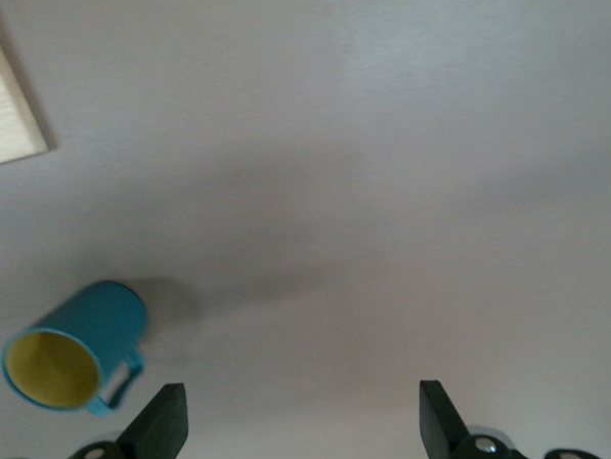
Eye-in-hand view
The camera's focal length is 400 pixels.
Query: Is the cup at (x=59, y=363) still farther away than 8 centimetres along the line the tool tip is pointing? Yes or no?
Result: Yes.
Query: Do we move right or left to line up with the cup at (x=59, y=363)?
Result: left
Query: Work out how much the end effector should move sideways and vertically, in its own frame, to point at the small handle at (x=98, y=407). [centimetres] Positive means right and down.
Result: (-20.2, 11.4)
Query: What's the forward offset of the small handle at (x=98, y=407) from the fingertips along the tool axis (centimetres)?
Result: 19.1
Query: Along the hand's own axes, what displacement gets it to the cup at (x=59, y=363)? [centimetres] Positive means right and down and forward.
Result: (-23.3, 7.0, 18.9)
